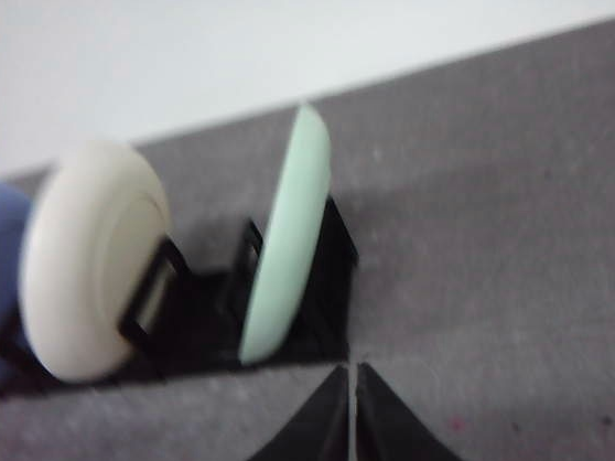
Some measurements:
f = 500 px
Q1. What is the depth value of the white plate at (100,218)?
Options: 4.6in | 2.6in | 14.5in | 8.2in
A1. 14.5in

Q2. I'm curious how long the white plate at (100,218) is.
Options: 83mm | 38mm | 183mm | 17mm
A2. 183mm

